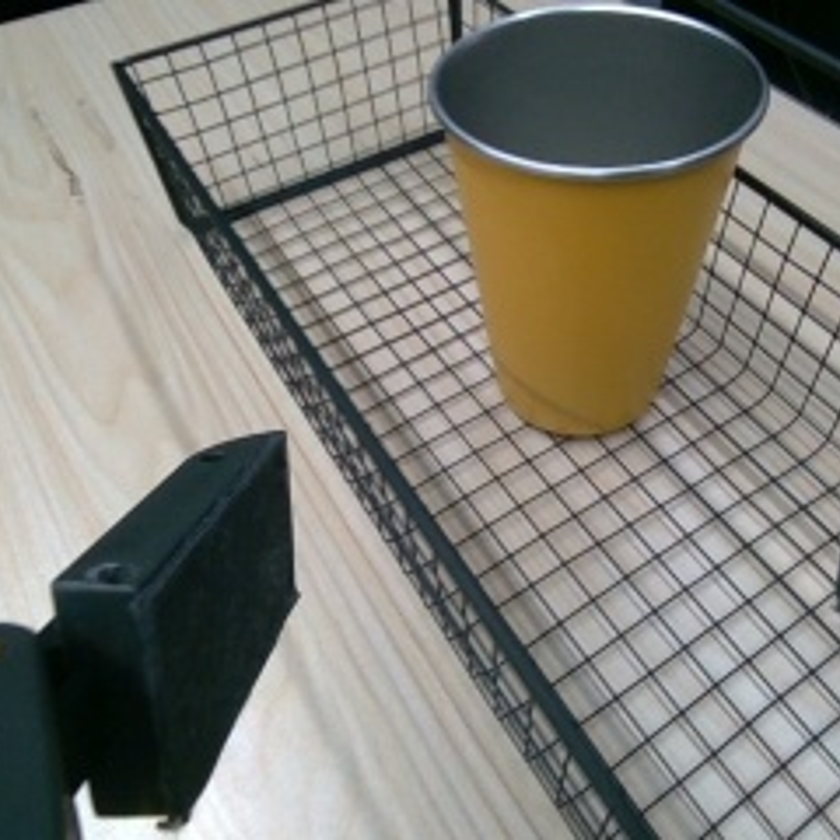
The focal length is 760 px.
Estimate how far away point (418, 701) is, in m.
0.212
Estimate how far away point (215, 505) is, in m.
0.072
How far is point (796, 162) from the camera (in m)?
0.357
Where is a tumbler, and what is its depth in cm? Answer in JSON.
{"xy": [596, 211], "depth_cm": 17.7}
